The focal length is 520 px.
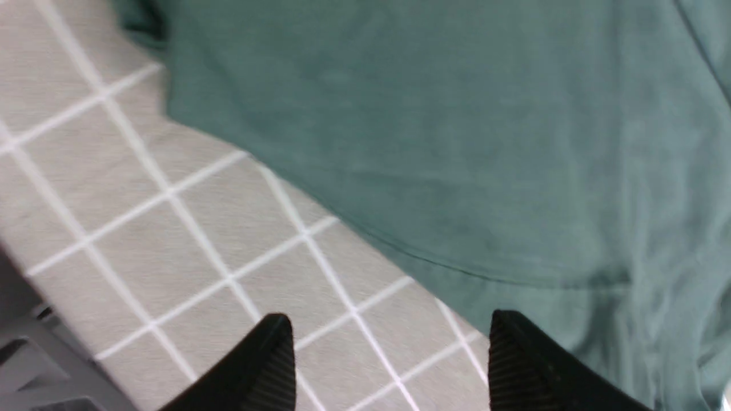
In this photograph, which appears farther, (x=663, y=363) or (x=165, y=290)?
(x=663, y=363)

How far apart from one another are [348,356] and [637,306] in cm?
16.5

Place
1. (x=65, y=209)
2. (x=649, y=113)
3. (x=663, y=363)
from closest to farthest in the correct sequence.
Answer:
(x=65, y=209)
(x=649, y=113)
(x=663, y=363)

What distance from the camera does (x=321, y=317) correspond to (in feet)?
0.86

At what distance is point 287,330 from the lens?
0.11 m

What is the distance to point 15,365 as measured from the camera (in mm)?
414

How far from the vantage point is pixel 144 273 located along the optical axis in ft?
0.79

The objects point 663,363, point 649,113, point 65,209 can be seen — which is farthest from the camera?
point 663,363

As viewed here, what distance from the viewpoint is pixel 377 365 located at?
0.899ft

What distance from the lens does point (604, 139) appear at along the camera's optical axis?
0.874ft

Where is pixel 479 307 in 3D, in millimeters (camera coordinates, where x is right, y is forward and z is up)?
(54, 272, -49)

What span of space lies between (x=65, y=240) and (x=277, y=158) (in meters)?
0.10

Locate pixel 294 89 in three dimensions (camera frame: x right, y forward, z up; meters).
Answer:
(-0.035, 0.223, 0.054)

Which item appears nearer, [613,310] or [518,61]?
[518,61]

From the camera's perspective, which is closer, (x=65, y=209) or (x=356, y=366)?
(x=65, y=209)

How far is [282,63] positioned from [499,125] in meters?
0.11

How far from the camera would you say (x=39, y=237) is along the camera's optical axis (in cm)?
22.7

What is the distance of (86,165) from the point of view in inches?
8.81

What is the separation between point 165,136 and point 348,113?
8.1 cm

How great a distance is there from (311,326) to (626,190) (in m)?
0.18

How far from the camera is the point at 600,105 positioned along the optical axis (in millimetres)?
261

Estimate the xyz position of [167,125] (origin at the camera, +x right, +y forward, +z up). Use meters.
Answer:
(-0.091, 0.226, 0.039)

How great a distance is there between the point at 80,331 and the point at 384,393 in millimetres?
152
